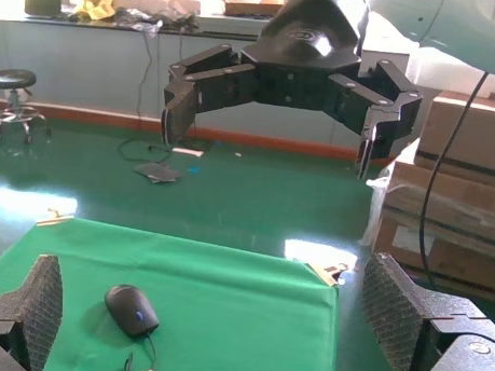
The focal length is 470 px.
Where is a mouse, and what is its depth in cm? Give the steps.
Pixel: (132, 310)
Endpoints: (114, 322), (148, 299)
Span in pixels = √((148 − 114)² + (322 − 299)²) = 41 px
Real span ≈ 6.1 cm
Distance = focal length × real span ÷ span in pixels = 470 × 6.1 ÷ 41 = 69.9 cm
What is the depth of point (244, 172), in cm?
297.6
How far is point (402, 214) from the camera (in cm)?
187.3
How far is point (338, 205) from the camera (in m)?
2.645
